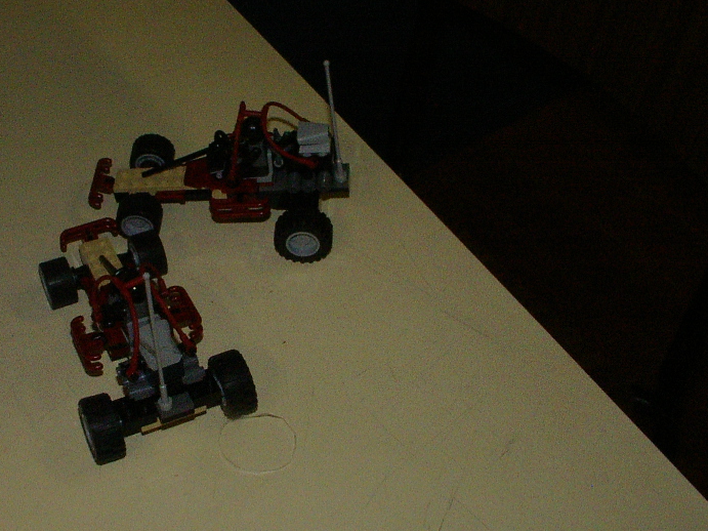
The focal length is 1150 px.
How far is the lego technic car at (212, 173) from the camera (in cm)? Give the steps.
Edge pixels: (94, 169), (332, 234)
Actual size ≈ 12.8 cm
Size in the image = √((332 − 94)² + (234 − 169)²) = 247 px
Distance = focal length × actual size / size in the image = 1150 × 12.8 / 247 = 59.6 cm
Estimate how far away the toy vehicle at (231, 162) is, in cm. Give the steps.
Edge pixels: (91, 207), (335, 110)
Actual size ≈ 13.6 cm
Size in the image = √((335 − 91)² + (207 − 110)²) = 263 px
Distance = focal length × actual size / size in the image = 1150 × 13.6 / 263 = 59.5 cm
